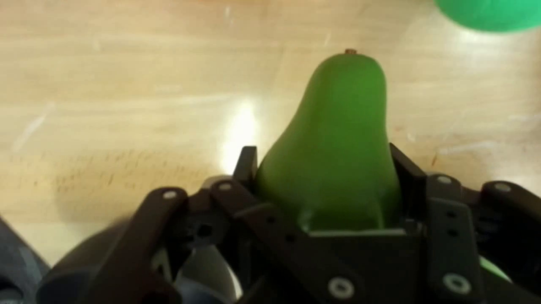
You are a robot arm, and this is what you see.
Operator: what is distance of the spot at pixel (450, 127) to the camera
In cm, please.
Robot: about 21.4 cm
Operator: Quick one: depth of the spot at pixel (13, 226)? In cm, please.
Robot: about 29.3 cm
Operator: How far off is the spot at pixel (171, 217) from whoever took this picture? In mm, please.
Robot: about 101 mm
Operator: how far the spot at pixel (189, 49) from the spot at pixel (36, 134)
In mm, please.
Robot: about 136 mm
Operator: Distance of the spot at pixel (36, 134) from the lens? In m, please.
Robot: about 0.221 m
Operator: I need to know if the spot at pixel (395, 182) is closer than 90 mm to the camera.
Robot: nope
